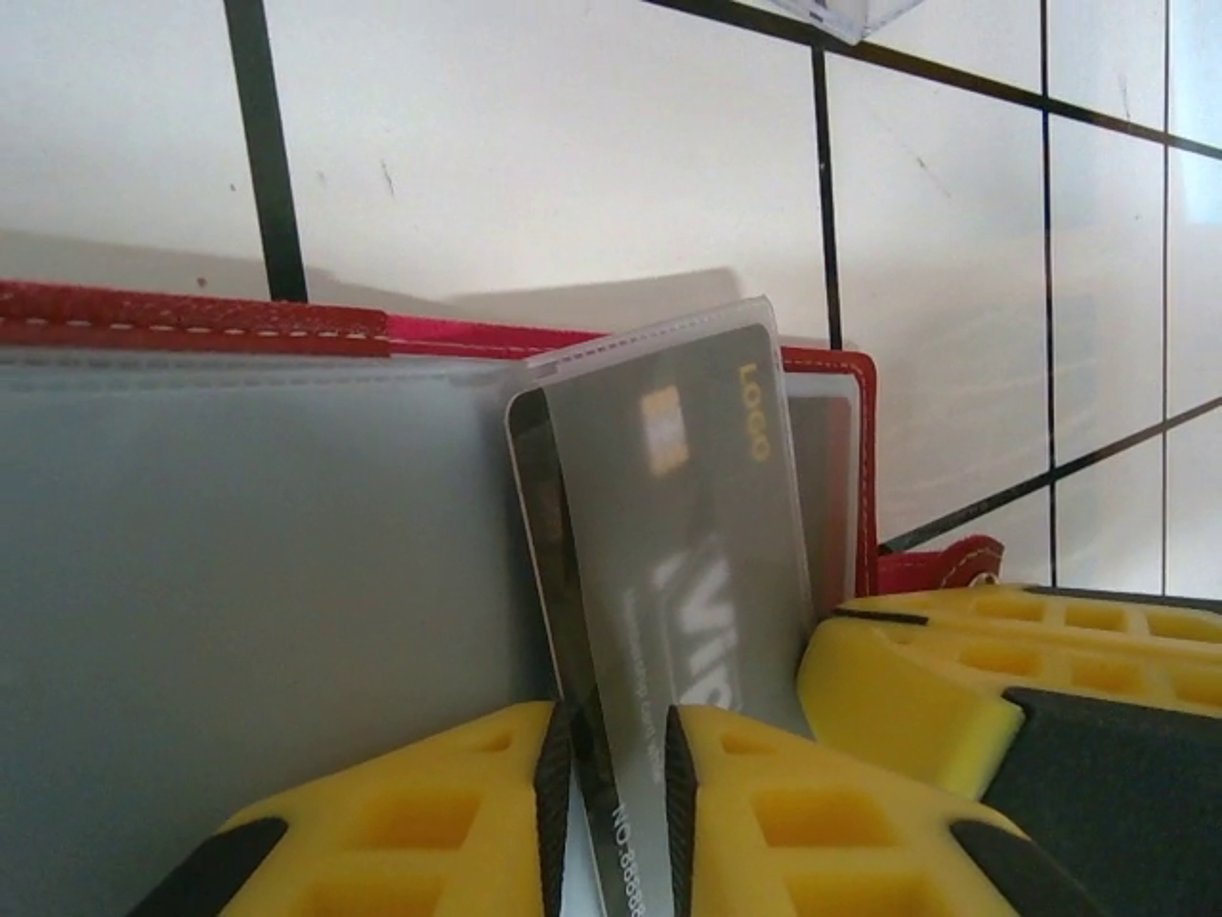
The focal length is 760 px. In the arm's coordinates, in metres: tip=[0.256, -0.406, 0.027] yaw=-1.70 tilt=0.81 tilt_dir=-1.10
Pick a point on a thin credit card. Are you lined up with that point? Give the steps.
Thin credit card: pixel (655, 467)
Spot straight below the gripper: (593, 726)
Gap right in the image ≈ 0.010 m
Gap up in the image ≈ 0.034 m
Image right, in the arm's axes = (cos(yaw), sin(yaw)) = (cos(-1.70), sin(-1.70)) = (-0.129, -0.992)
Image up, in the arm's axes = (-sin(yaw), cos(yaw)) = (0.992, -0.129)
Move = gap right × image right + gap up × image up = 0.010 × (-0.129, -0.992) + 0.034 × (0.992, -0.129) = (0.032, -0.014) m
Target = tip + move = (0.256, -0.406) + (0.032, -0.014) = (0.288, -0.420) m
Distance to move = √(0.032² + (-0.014)²) = 0.035 m
Lined up (within 0.02 m)? 0.035 ≥ 0.02, so no
